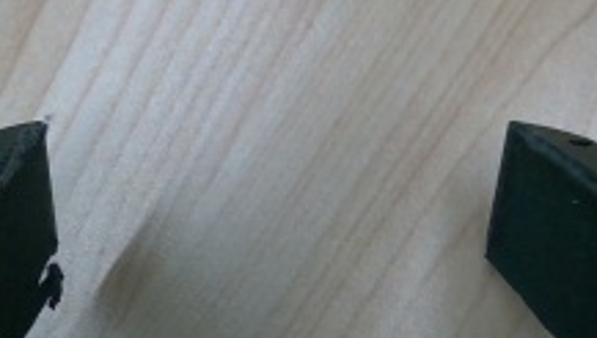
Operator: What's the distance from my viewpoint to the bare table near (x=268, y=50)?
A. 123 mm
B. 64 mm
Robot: A.
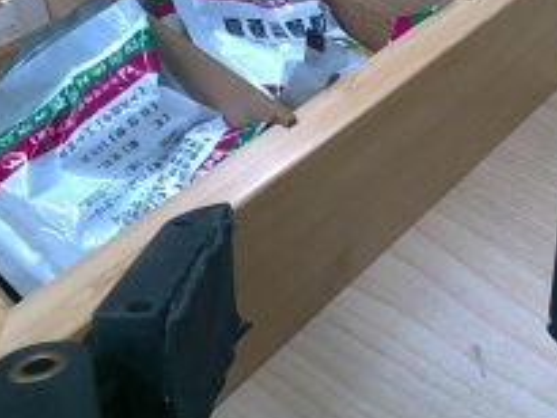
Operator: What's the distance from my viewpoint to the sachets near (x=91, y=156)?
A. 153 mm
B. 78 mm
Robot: A.
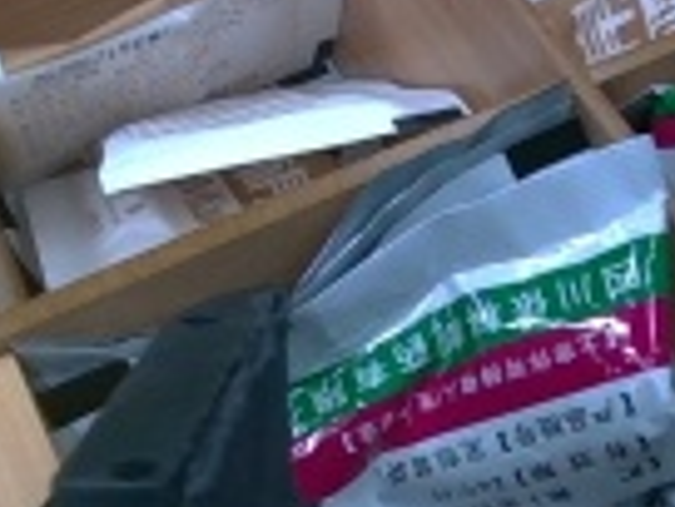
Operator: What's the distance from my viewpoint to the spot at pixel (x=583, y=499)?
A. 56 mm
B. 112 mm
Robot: B.
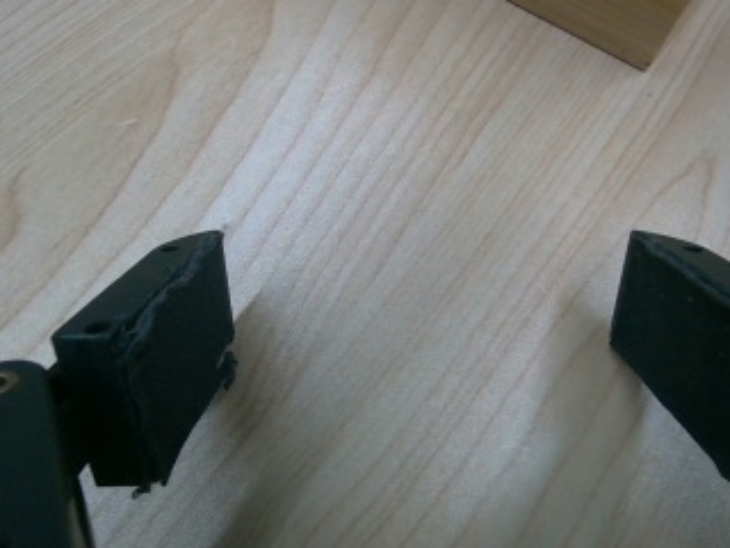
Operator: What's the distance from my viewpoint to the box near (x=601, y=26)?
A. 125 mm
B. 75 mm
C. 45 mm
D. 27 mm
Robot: A.
